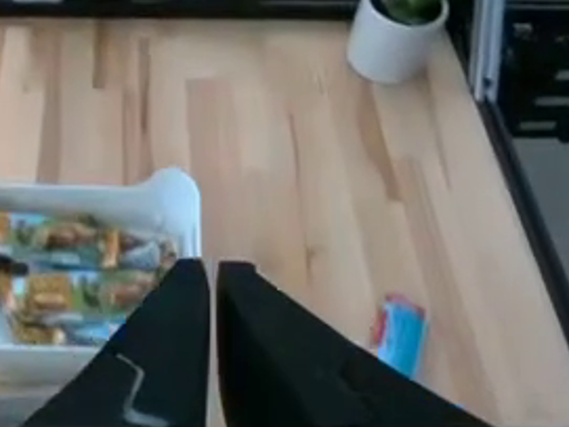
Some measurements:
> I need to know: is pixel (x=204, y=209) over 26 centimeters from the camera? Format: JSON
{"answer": true}
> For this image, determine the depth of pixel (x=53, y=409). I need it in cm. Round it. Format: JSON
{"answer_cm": 6}
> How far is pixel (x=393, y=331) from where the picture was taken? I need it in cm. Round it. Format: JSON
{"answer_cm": 52}
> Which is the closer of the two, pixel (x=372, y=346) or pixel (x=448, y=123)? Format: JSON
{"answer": "pixel (x=372, y=346)"}
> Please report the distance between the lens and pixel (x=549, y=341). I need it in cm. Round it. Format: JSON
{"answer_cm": 56}
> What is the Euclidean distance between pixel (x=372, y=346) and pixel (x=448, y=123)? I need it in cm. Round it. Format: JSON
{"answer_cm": 24}
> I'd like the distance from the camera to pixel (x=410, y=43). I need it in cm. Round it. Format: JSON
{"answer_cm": 63}
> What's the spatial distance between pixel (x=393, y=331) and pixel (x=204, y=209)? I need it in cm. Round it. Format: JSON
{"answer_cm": 17}
